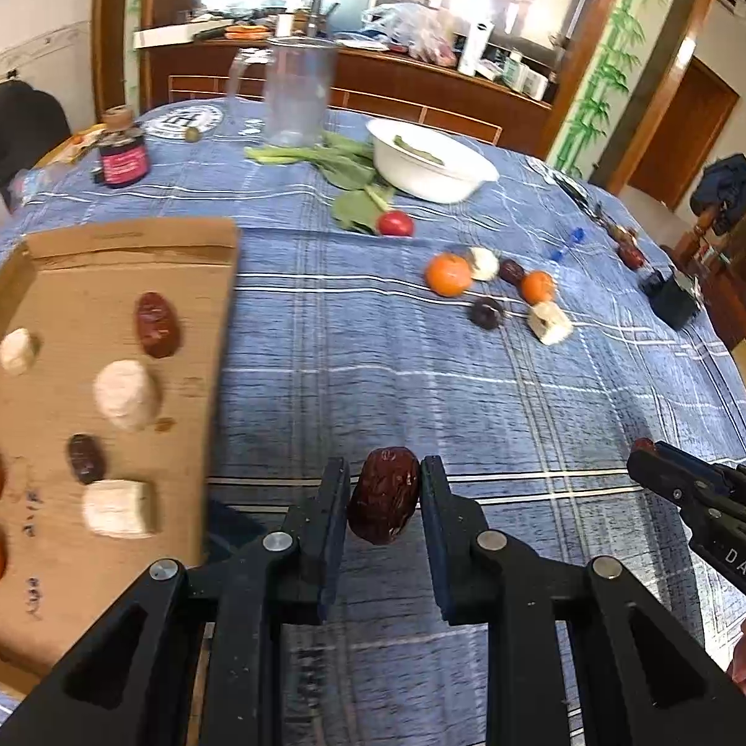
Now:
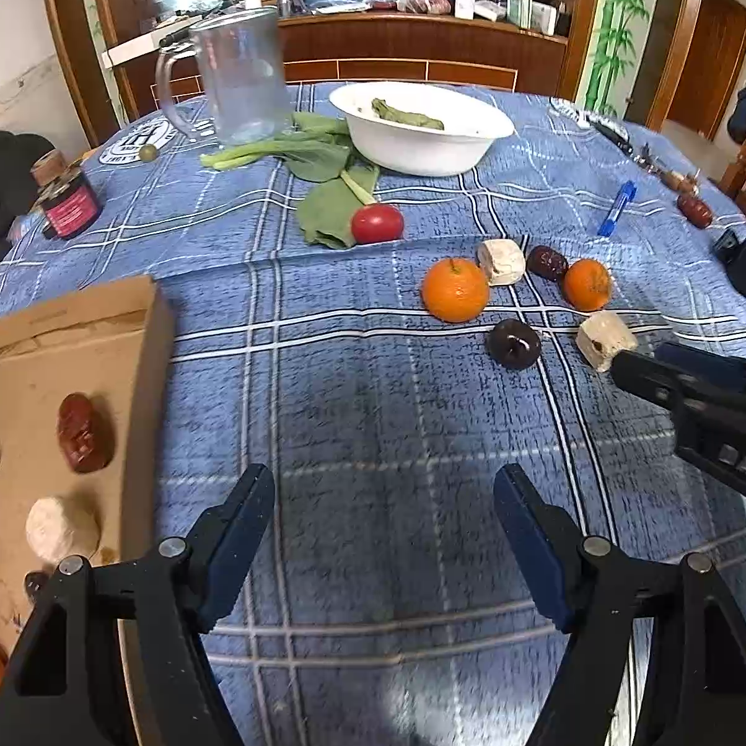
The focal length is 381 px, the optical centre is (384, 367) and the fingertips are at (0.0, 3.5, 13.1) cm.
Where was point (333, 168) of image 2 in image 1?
[358, 182]
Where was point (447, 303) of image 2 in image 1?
[445, 281]
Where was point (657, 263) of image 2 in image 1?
[592, 285]
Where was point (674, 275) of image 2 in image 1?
[604, 295]
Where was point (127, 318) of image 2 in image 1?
[198, 250]
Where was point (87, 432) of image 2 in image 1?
[167, 321]
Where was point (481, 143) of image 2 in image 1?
[470, 183]
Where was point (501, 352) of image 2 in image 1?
[478, 317]
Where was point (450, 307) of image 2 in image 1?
[446, 284]
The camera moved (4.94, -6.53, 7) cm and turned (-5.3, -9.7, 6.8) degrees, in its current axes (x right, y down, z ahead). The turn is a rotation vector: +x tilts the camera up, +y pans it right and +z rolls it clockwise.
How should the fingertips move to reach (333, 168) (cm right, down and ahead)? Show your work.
Same point in image 1: (358, 182)
Lens distortion: large, but it mostly cancels out here
With the camera's turn undone = (358, 182) rotated by (5.3, 9.7, -6.8) degrees = (398, 138)
Parallax in x = 398 - 333 = 65 px
Pixels from centre = 398 - 384 = 14 px
Depth = (focal length · move right - pixels from centre · move ahead) / parallax = (381 · 4.94 - 14 · 7) / 65 = (1882.14 - 98) / 65 = 1784.14 / 65 = 27.4 cm
Right of the camera ≈ -4.2 cm
Down from the camera ≈ -15.9 cm
From the fingertips = (right, down, depth) - fingertips = (-4.2, -15.9, 27.4) - (0.0, 3.5, 13.1) = (-4.2, -19.4, 14.3) cm
Would the fingertips close on that exact spot? no
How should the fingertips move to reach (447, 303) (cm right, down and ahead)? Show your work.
Same point in image 1: (445, 281)
Lens distortion: small
With the camera's turn undone = (445, 281) rotated by (5.3, 9.7, -6.8) degrees = (502, 227)
Parallax in y = 227 - 303 = -76 px
Pixels from centre = 227 - 367 = -140 px
Depth = (focal length · move down - pixels from centre · move ahead) / parallax = (381 · (-6.53) - (-140) · 7) / (-76) = (-2487.93 - (-980)) / (-76) = -1507.93 / (-76) = 19.8 cm
Right of the camera = (x - centre x) · depth / focal length = (447 - 384) · 19.8 / 381 = 3.3 cm
Down from the camera = (y - centre y) · depth / focal length = (303 - 367) · 19.8 / 381 = -3.3 cm
From the fingertips = (right, down, depth) - fingertips = (3.3, -3.3, 19.8) - (0.0, 3.5, 13.1) = (3.3, -6.8, 6.7) cm
Would the fingertips close on that exact spot? no
